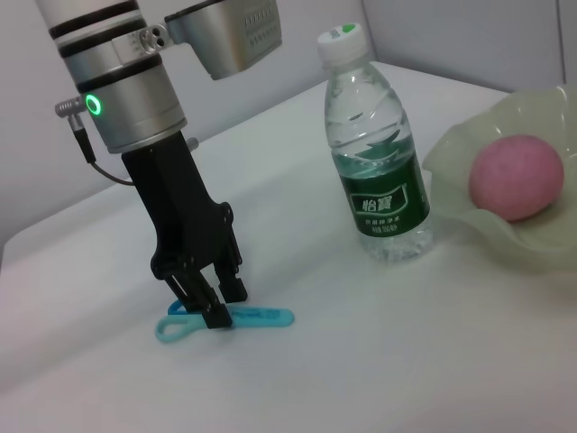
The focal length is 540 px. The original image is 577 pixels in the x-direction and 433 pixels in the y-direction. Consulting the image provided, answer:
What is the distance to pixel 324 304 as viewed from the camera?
1.361 feet

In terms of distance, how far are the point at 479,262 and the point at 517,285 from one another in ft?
0.12

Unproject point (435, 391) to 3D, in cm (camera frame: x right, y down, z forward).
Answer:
(8.1, 10.0, 31.8)

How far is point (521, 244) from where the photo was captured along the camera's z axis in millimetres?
339

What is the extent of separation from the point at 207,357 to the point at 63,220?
42.1 centimetres

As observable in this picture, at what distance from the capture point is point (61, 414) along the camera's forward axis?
41.1 centimetres

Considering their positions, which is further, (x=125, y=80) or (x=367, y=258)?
(x=367, y=258)

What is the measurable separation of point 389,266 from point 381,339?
3.01 inches

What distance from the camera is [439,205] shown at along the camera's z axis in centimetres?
38.2

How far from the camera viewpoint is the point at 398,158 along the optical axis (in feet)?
1.23

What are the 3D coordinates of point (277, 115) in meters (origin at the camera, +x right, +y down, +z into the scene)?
(-0.025, -0.151, 0.804)

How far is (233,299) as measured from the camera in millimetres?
446

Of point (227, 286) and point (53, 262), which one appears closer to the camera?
point (227, 286)

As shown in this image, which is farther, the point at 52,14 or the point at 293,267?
the point at 293,267

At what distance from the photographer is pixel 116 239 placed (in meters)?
0.63

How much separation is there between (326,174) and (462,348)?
29.4 cm

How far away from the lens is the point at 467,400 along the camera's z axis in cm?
30.6

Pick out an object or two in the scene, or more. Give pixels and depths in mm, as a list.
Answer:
- scissors (262,316): 419 mm
- bottle (379,172): 376 mm
